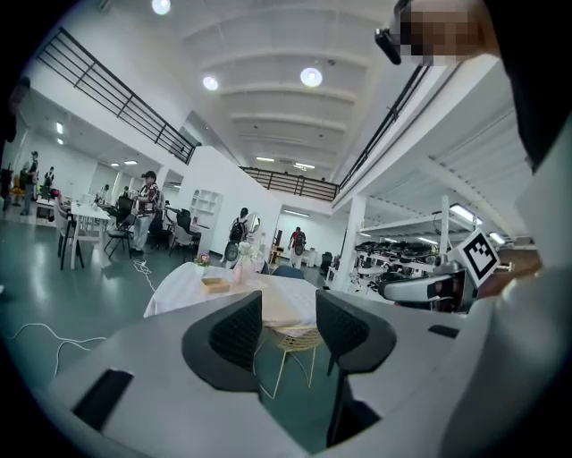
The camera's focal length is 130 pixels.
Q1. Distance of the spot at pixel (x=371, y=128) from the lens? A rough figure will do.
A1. 3.6 m.

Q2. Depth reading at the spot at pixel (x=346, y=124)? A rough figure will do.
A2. 4.6 m.

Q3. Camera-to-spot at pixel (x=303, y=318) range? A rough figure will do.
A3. 0.6 m.

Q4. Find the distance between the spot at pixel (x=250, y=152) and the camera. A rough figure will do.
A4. 8.2 m.

